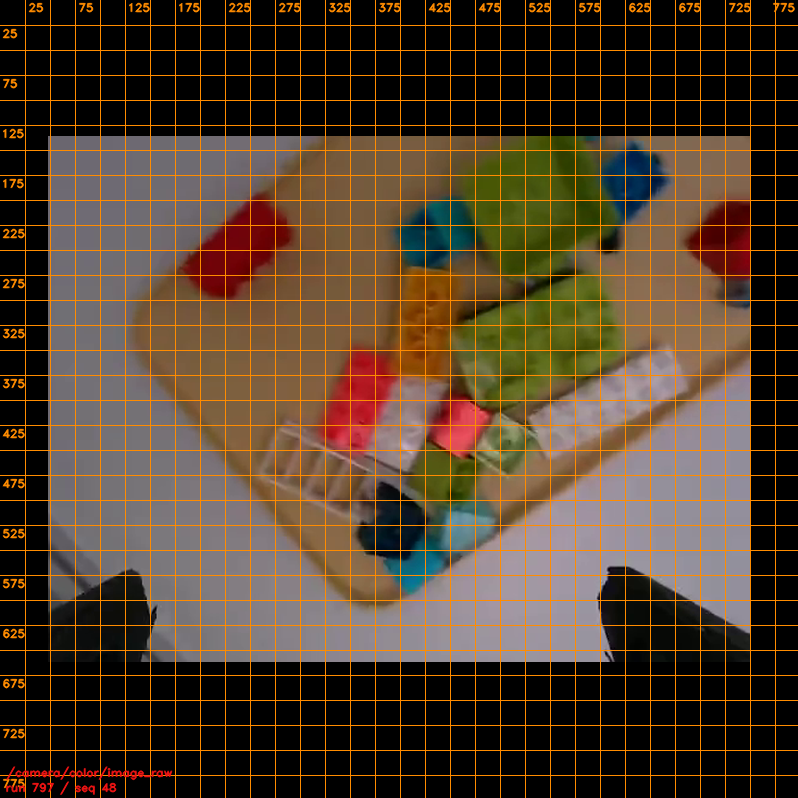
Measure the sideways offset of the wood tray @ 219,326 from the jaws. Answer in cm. Left: 10 centimeters
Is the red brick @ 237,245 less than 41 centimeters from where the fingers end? Yes
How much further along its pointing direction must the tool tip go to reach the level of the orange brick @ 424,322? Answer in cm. 21 centimeters
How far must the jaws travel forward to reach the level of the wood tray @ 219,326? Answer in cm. 24 centimeters
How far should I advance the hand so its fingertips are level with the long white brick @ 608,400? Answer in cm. 20 centimeters
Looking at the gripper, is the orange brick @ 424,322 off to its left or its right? Right
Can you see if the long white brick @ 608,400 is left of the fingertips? No
